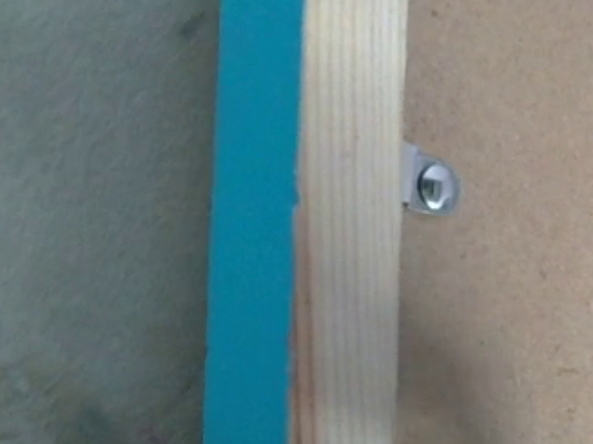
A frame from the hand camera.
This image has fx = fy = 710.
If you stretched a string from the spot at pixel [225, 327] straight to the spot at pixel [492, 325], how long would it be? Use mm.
57
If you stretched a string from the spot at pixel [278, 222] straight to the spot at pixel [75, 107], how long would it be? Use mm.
32
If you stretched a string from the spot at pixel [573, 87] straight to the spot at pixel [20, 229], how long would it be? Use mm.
103
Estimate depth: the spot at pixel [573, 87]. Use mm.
136
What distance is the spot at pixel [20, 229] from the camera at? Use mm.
89
